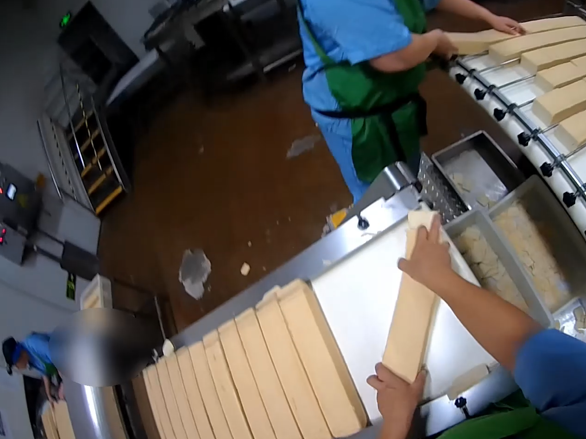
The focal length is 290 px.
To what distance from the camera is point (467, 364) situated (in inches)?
18.94

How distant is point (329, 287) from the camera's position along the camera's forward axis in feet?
2.25

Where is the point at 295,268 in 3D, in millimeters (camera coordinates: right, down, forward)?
(6, 131, 759)

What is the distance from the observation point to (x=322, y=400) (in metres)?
0.55

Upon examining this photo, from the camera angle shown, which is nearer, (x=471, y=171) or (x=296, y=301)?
(x=296, y=301)

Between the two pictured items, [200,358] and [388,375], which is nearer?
[388,375]

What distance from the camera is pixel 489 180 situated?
1403mm

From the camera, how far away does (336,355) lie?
1.940 ft

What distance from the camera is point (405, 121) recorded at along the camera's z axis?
2.587ft

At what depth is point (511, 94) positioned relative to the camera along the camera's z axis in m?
0.55

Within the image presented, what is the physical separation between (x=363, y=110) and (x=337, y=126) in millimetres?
108

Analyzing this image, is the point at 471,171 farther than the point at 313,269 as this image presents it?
Yes

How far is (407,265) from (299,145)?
203.7cm

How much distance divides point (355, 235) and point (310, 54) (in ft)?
1.64

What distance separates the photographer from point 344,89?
0.68 metres

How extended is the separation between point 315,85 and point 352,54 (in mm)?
241

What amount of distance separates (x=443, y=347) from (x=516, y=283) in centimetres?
73.4

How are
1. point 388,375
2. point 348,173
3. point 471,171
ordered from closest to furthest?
point 388,375 → point 348,173 → point 471,171

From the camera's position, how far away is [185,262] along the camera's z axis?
2.41 meters

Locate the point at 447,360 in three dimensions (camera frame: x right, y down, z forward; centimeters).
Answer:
(33.6, 32.6, 51.5)

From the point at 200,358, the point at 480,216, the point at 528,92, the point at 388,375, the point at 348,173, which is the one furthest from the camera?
the point at 480,216

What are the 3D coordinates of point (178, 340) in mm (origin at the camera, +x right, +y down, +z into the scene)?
(-449, 448, 946)

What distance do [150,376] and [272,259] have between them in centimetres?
124.8
